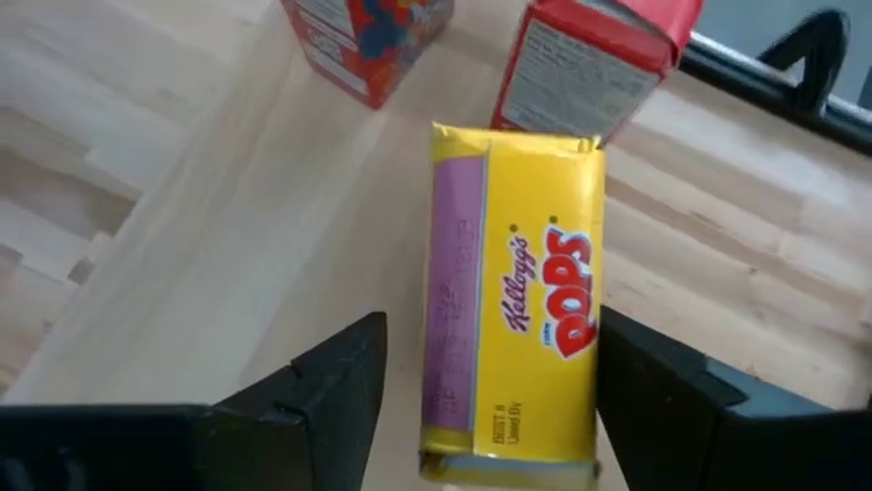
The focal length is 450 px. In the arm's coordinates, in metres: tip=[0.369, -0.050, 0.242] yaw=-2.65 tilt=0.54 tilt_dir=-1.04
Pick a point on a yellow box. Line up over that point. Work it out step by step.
Yellow box: pixel (515, 300)
Going straight down, the gripper lands at: (489, 321)
Offset right in the picture ≈ 0.003 m
Offset up in the picture ≈ 0.003 m
Picture right, in the arm's axes = (cos(yaw), sin(yaw)) = (cos(-2.65), sin(-2.65)) = (-0.882, -0.472)
Picture up, in the arm's axes = (-sin(yaw), cos(yaw)) = (0.472, -0.882)
Move = offset right * picture right + offset up * picture up = 0.003 * (-0.882, -0.472) + 0.003 * (0.472, -0.882) = (-0.001, -0.004) m
Target = tip + move = (0.369, -0.050) + (-0.001, -0.004) = (0.368, -0.054) m
Length of the move = sqrt((-0.001)^2 + (-0.004)^2) = 0.004 m
Lined up already (within 0.02 m)? 0.004 < 0.02, so yes
